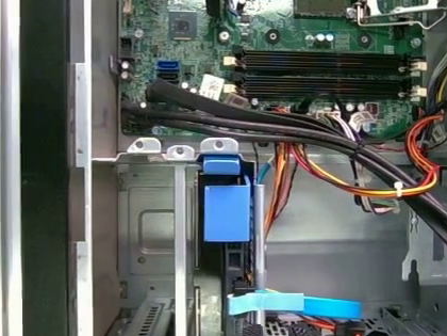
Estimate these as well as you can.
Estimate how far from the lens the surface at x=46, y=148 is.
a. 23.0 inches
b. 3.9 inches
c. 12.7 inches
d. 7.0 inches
d.
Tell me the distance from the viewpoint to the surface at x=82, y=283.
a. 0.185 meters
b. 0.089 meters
a.
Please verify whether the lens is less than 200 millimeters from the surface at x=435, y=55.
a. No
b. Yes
a.
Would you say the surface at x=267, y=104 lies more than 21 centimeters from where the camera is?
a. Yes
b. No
a.
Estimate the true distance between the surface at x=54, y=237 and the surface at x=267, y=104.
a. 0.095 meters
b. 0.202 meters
b.
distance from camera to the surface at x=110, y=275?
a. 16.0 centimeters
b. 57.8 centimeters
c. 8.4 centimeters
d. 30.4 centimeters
d.
